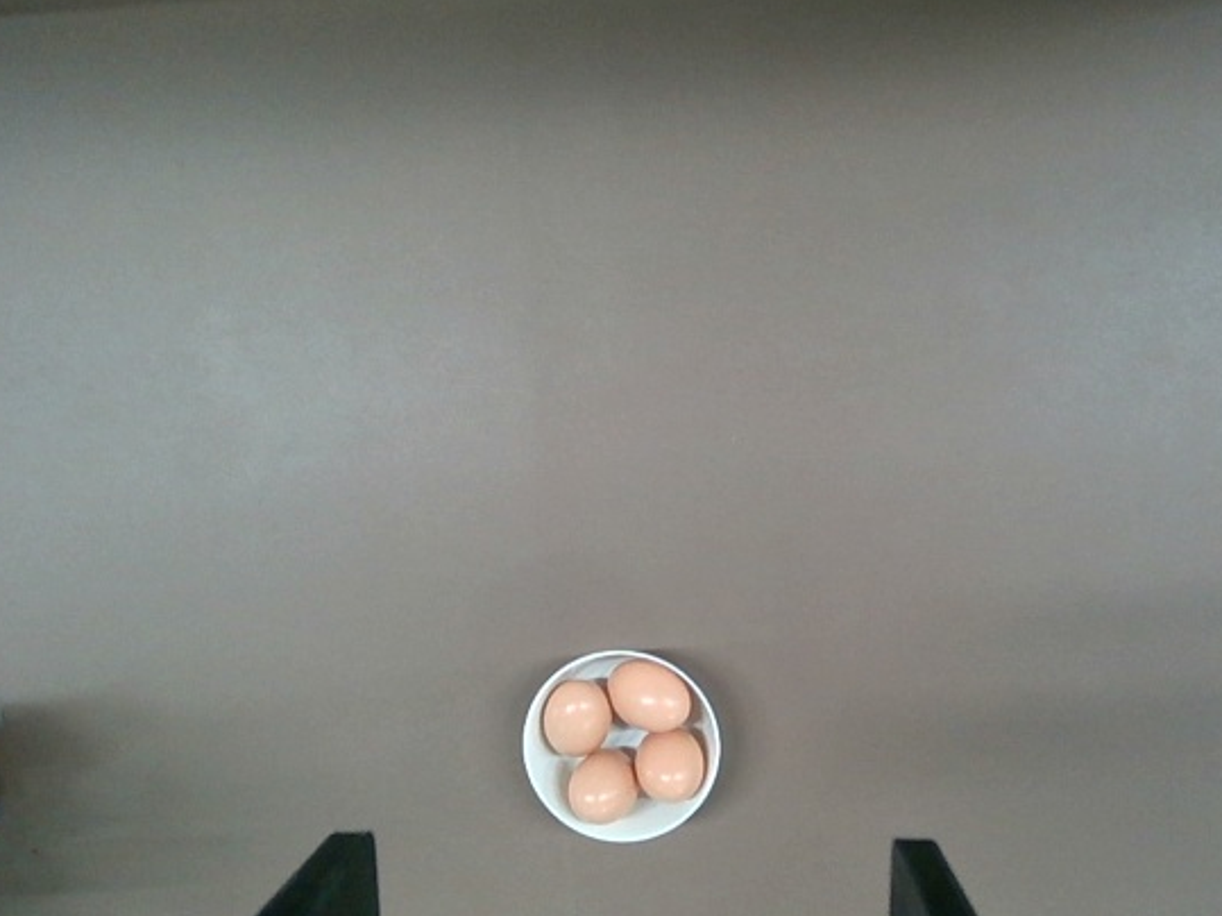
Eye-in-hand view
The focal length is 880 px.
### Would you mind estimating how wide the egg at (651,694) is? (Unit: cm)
4.7 cm.

